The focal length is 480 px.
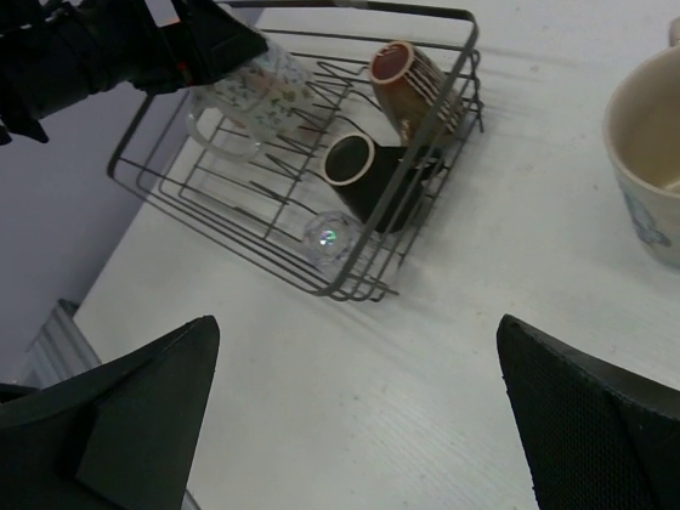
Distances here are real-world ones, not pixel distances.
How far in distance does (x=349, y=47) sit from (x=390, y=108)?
229 mm

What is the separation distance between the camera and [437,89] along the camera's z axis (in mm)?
392

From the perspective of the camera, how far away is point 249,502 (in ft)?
1.463

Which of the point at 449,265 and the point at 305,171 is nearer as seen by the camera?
the point at 449,265

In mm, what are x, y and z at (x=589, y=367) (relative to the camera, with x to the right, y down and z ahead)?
(53, 24, 98)

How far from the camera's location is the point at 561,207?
0.379 m

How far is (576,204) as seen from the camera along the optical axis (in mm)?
372

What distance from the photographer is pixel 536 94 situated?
1.398ft

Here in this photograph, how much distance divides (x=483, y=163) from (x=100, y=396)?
0.401 m

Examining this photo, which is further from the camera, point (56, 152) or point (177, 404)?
point (56, 152)

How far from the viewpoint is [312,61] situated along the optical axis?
2.029 ft

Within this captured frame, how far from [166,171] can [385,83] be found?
0.445 m

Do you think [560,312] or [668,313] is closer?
[668,313]

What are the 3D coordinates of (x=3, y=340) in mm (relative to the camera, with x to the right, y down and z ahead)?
(-504, 128, 727)

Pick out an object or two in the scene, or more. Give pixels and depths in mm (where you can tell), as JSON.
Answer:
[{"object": "dish rack", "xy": [362, 9]}, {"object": "cream mug", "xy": [678, 154], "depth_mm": 302}, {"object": "black mug", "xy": [368, 173], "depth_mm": 371}, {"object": "brown cup", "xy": [404, 75], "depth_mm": 373}, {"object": "table", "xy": [362, 470], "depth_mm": 396}, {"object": "clear glass", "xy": [326, 239]}]

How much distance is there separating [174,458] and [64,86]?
1.064ft

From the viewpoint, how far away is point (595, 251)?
1.157ft

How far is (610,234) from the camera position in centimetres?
35.1
